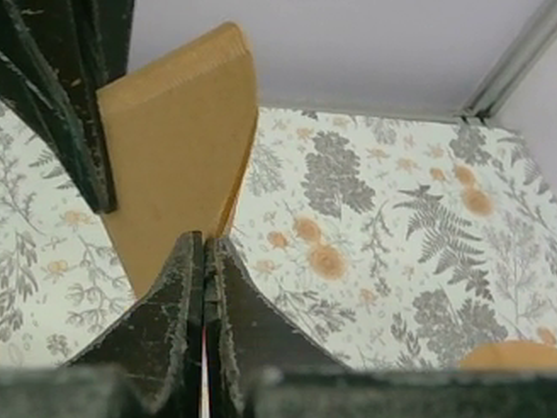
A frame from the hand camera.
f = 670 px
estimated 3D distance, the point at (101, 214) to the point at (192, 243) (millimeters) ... 95
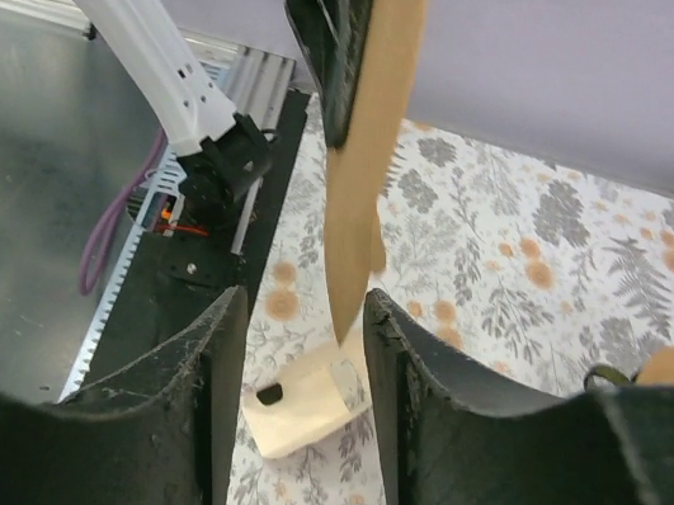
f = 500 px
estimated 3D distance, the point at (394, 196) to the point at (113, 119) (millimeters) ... 390
